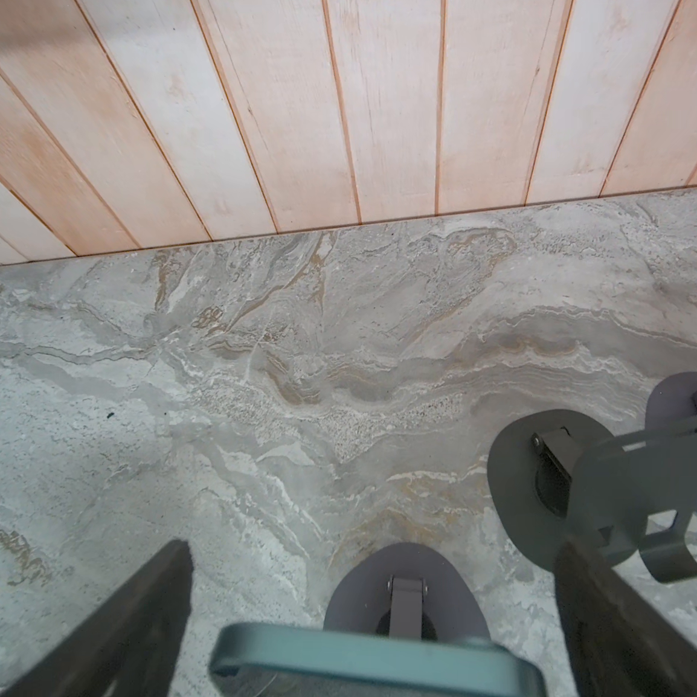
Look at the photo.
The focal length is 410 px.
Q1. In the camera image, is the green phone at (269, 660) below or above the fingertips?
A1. The green phone at (269, 660) appears below the fingertips in the camera image.

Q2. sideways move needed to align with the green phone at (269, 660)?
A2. Best guess: 2.2 centimetres to the left.

